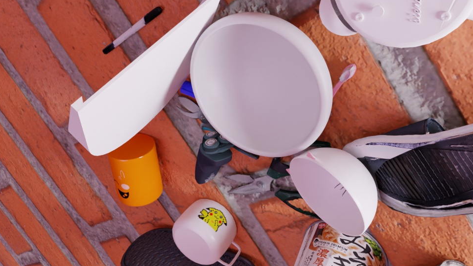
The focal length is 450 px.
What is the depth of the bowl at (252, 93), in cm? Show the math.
Opposite edges: (260, 13), (261, 156)
Physical size across the view ~ 16.9 cm
Size in the image = sqrt((261 - 260)**2 + (156 - 13)**2) = 143 px
Depth = focal length * physical size / size in the image = 450 * 16.9 / 143 = 53.2 cm
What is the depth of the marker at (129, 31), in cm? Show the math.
Opposite edges: (103, 52), (161, 7)
Physical size across the view ~ 10.7 cm
Size in the image = sqrt((161 - 103)**2 + (52 - 7)**2) = 73 px
Depth = focal length * physical size / size in the image = 450 * 10.7 / 73 = 66.0 cm
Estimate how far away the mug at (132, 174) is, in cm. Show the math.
Opposite edges: (130, 138), (146, 204)
Physical size across the view ~ 11.6 cm
Size in the image = sqrt((146 - 130)**2 + (204 - 138)**2) = 68 px
Depth = focal length * physical size / size in the image = 450 * 11.6 / 68 = 76.8 cm
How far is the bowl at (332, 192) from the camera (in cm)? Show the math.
Opposite edges: (302, 153), (366, 230)
Physical size across the view ~ 11.8 cm
Size in the image = sqrt((366 - 302)**2 + (230 - 153)**2) = 100 px
Depth = focal length * physical size / size in the image = 450 * 11.8 / 100 = 53.1 cm
